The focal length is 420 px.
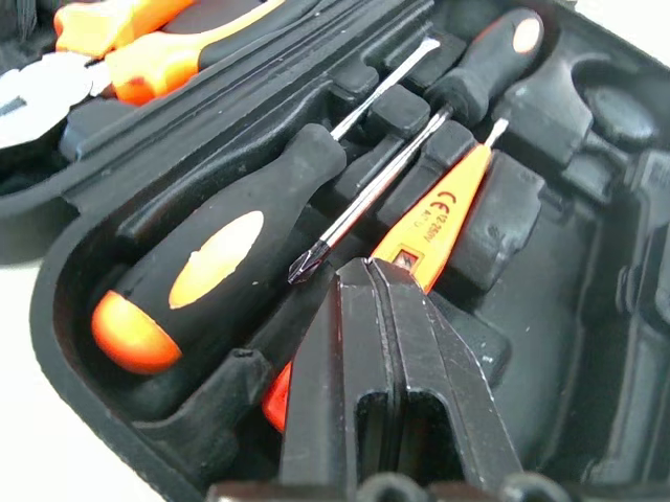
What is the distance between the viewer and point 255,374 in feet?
0.283

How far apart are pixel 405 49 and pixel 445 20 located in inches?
1.49

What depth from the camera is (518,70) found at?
17.0 cm

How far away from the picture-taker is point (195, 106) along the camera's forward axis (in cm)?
11.5

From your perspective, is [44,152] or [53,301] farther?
[44,152]

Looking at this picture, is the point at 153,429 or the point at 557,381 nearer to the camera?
the point at 153,429

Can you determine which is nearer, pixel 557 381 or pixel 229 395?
pixel 229 395

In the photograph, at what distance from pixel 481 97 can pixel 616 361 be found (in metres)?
0.098

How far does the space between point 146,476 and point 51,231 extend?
64 millimetres

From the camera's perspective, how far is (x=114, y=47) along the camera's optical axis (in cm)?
12.4

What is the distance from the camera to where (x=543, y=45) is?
0.605 ft

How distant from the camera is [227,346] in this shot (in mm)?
100

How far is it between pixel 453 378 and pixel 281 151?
0.092 metres

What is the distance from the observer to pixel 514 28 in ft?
0.586

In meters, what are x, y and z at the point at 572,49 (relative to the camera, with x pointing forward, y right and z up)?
(0.184, 0.107, 0.093)

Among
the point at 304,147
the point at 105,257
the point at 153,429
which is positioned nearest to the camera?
the point at 153,429

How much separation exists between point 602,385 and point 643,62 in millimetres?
164

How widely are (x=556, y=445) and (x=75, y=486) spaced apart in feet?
0.386

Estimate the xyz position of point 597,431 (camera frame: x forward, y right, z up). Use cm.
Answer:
(10.1, 6.5, -4.4)

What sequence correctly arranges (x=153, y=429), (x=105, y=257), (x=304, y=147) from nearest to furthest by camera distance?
(x=153, y=429) → (x=105, y=257) → (x=304, y=147)

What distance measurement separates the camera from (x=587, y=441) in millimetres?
101

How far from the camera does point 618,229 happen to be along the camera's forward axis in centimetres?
14.3

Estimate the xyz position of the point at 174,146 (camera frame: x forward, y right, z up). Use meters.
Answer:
(0.107, -0.042, 0.028)
